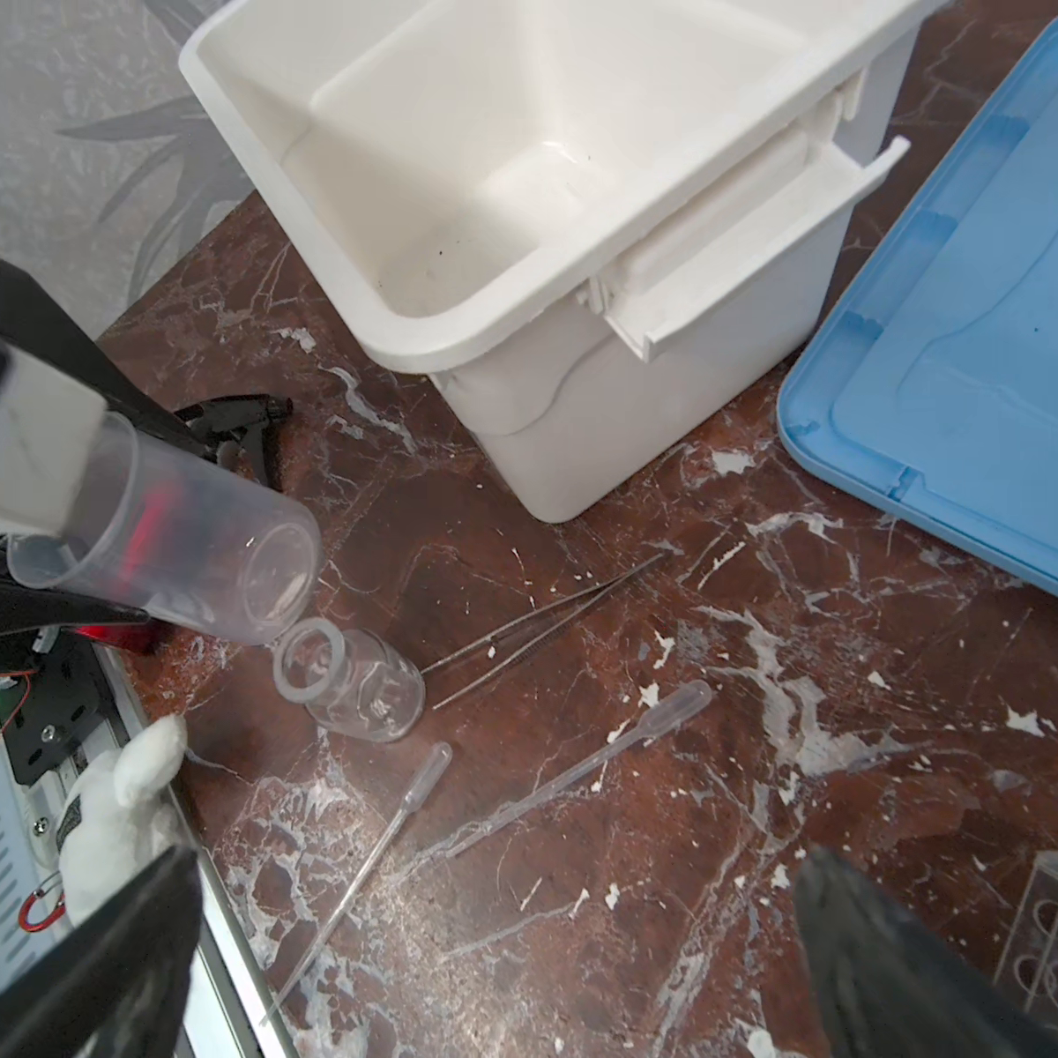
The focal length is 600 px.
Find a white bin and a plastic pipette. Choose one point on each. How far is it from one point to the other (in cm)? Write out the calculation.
White bin: pixel (562, 189), depth ≈ 44.6 cm
Plastic pipette: pixel (691, 696), depth ≈ 26.9 cm
Difference across the image ≈ 31.2 cm
Depth difference = 44.6 − 26.9 = 17.7 cm
Distance = √(difference across the image² + depth difference²) = √(31.2² + 17.7²) = 35.9 cm
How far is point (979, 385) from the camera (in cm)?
28.6
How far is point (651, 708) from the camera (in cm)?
27.4
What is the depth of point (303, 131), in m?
0.393
